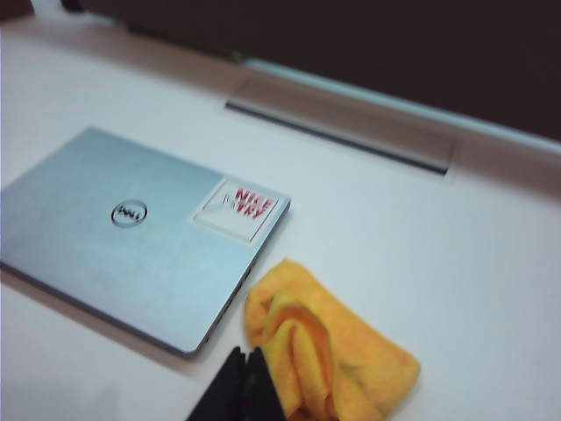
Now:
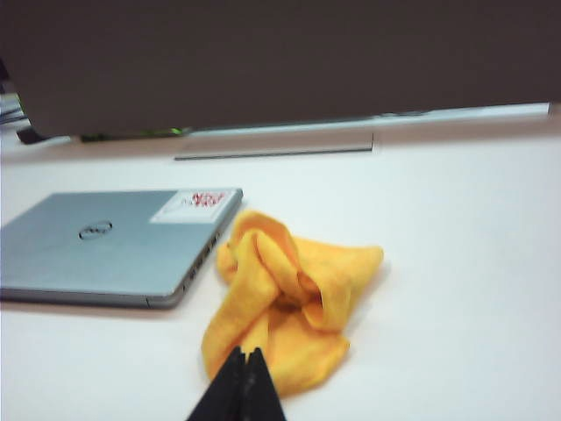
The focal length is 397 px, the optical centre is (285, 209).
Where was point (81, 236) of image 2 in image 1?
[112, 218]
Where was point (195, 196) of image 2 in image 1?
[239, 194]
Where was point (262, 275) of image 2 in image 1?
[290, 383]
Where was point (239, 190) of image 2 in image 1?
[288, 200]
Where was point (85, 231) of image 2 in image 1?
[118, 211]
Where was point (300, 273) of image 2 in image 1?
[329, 397]
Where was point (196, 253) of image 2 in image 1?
[227, 294]
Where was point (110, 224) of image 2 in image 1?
[145, 210]
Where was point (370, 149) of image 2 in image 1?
[443, 171]
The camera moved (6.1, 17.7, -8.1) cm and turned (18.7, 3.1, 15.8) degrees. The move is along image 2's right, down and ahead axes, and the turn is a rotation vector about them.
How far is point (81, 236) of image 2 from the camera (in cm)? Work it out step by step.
In image 1: (112, 218)
Lens distortion: small
Corrected for the turn = (112, 218) rotated by (-18.7, -3.1, -15.8) degrees = (99, 411)
Disparity in y = 411 - 236 = 175 px
Pixels from centre = 411 - 209 = 202 px
Depth = (focal length × move down - pixels from centre × move ahead) / disparity = (397 × 17.7 - 202 × (-8.1)) / 175 = (7026.9 - (-1636.2)) / 175 = 8663.1 / 175 = 49.5 cm
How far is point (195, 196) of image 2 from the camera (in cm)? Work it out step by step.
In image 1: (239, 194)
Lens distortion: small
Corrected for the turn = (239, 194) rotated by (-18.7, -3.1, -15.8) degrees = (231, 343)
Disparity in y = 343 - 196 = 147 px
Pixels from centre = 343 - 209 = 134 px
Depth = (focal length × move down - pixels from centre × move ahead) / disparity = (397 × 17.7 - 134 × (-8.1)) / 147 = (7026.9 - (-1085.4)) / 147 = 8112.3 / 147 = 55.2 cm
